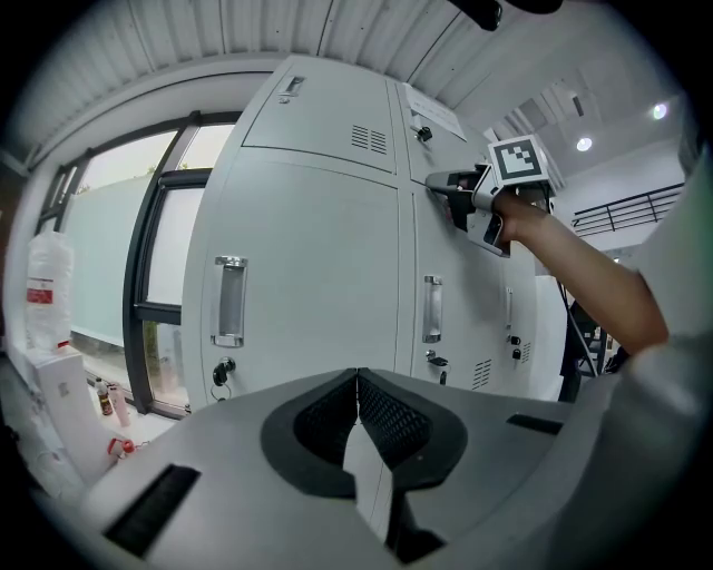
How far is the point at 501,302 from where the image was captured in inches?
13.20

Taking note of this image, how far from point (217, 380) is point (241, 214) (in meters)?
0.198

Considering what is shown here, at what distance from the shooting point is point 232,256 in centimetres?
17.7

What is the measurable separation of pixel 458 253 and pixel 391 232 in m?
0.151

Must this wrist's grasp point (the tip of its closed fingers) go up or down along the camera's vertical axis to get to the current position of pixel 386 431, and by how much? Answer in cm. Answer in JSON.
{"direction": "down", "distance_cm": 2.4}

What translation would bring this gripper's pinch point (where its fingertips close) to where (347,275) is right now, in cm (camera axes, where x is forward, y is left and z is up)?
(11.1, 1.9, 6.9)

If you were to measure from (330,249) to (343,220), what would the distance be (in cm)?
4.7

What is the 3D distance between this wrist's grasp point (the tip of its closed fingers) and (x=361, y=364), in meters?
0.121

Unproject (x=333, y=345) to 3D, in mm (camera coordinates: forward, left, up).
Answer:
(209, 28, -75)

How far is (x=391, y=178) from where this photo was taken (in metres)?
0.257

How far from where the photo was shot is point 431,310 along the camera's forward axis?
261 mm

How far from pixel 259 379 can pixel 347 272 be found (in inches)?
6.98

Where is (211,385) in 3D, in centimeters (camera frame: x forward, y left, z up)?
(15.5, 18.1, -12.4)

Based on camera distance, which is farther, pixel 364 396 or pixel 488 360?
pixel 488 360

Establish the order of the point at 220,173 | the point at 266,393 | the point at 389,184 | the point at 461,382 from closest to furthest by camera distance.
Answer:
the point at 266,393 < the point at 220,173 < the point at 389,184 < the point at 461,382

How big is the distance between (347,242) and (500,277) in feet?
1.278

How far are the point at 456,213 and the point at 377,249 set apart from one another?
6.67 inches

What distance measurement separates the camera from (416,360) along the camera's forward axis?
246mm

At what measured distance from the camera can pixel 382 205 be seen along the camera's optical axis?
0.246 meters

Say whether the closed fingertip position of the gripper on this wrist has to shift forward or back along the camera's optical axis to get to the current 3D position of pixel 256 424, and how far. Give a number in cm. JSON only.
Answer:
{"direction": "back", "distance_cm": 6.2}

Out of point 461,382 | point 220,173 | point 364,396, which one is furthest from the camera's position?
point 461,382

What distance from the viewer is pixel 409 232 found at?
0.258 meters

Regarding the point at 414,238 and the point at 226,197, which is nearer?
the point at 226,197

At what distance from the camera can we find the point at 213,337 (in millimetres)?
162

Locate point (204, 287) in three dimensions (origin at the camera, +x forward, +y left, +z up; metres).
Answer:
(0.163, 0.182, 0.000)

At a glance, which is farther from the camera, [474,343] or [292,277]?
[474,343]

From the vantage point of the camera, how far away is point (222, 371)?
0.145 m
